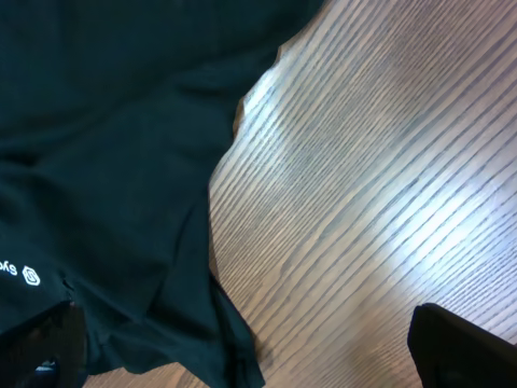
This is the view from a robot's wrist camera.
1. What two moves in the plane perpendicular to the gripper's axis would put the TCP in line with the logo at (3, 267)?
Aligning the claw with the logo at (3, 267) in the gripper's frame takes 25.7cm to the left and 15.2cm down.
